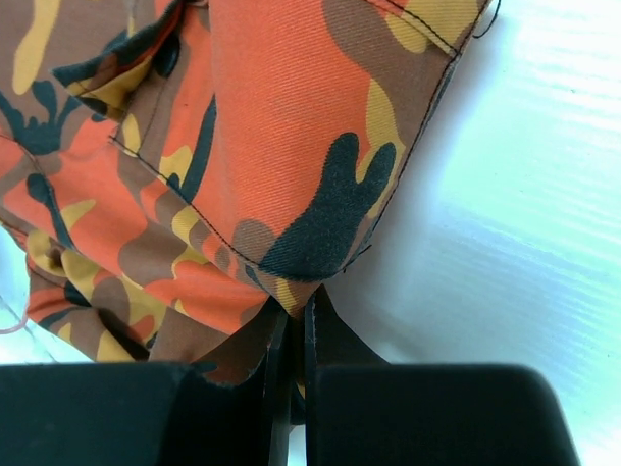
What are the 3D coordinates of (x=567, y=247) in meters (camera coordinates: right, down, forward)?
(0.083, 0.005, 0.128)

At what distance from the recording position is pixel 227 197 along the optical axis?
12.0 cm

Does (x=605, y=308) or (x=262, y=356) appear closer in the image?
(x=262, y=356)

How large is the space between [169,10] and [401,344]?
170 mm

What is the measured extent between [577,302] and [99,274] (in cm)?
24.9

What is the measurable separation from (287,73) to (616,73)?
0.099m

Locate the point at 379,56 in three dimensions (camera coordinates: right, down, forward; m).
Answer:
(0.018, -0.046, 0.105)

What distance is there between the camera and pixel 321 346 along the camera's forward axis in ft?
0.282

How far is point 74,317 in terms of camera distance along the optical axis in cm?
25.6

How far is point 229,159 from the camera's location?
11.7cm

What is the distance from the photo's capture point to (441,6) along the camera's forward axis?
0.343 ft

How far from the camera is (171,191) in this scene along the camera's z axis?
16.7 centimetres

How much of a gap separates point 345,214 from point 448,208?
5.2 centimetres

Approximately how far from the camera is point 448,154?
0.482ft

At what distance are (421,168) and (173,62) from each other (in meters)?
0.118

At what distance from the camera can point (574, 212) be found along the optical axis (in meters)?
0.126

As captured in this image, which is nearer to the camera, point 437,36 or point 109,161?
point 437,36

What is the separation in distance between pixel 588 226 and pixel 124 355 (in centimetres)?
23.3

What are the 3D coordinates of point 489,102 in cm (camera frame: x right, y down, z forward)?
(6.2, -4.5, 13.8)

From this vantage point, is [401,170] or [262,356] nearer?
[262,356]

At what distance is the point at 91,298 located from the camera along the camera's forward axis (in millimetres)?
254

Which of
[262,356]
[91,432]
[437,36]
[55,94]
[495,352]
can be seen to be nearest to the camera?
[91,432]

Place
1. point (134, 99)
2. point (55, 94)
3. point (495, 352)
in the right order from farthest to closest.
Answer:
point (55, 94) → point (134, 99) → point (495, 352)
